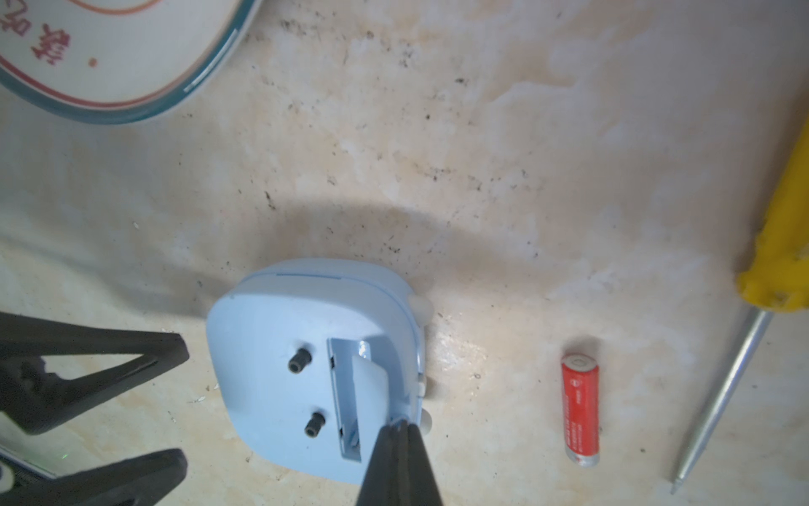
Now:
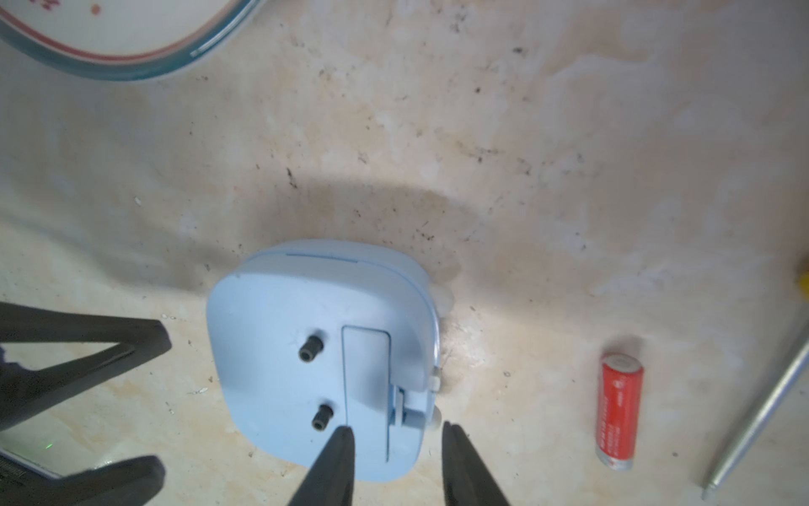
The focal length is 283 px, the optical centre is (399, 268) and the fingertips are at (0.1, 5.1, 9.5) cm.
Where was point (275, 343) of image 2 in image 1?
[267, 356]
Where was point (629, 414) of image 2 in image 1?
[589, 411]
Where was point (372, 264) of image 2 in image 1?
[354, 280]
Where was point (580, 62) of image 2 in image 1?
[516, 89]
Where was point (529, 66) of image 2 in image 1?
[470, 94]
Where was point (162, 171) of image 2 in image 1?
[157, 198]
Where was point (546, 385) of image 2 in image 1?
[514, 386]
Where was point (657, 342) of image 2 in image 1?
[613, 341]
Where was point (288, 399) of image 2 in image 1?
[282, 408]
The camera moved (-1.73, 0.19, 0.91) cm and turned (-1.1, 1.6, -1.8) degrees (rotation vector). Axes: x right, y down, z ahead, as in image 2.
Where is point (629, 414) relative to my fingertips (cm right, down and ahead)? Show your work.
Match in image 1: (589, 411)
Lens distortion: small
With the camera's turn undone = (589, 411) rotated by (1.1, -1.6, 1.8) degrees = (572, 407)
Disparity in x = 572 − 629 = -57 px
Pixels from centre = 572 − 399 = 173 px
Depth = (focal length × move right − pixels from centre × move ahead) / disparity = (283 × (-1.73) − 173 × 0.91) / (-57) = (-489.59 − 157.43) / (-57) = -647.02 / (-57) = 11.4 cm
Right of the camera ≈ 9.3 cm
Down from the camera ≈ 5.5 cm
Offset = (right, down, depth) − fingertips = (9.3, 5.5, 11.4) − (0.1, 5.1, 9.5) = (9.2, 0.4, 1.9) cm
Between the fingers? no
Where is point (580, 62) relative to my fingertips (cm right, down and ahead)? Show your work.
Match in image 1: (516, 89)
Lens distortion: small
With the camera's turn undone = (516, 89) rotated by (1.1, -1.6, 1.8) degrees = (514, 87)
Disparity in x = 514 − 580 = -66 px
Pixels from centre = 514 − 399 = 115 px
Depth = (focal length × move right − pixels from centre × move ahead) / disparity = (283 × (-1.73) − 115 × 0.91) / (-66) = (-489.59 − 104.65) / (-66) = -594.24 / (-66) = 9.0 cm
Right of the camera ≈ 5.8 cm
Down from the camera ≈ -6.1 cm
Offset = (right, down, depth) − fingertips = (5.8, -6.1, 9.0) − (0.1, 5.1, 9.5) = (5.7, -11.2, -0.5) cm
Between the fingers? no
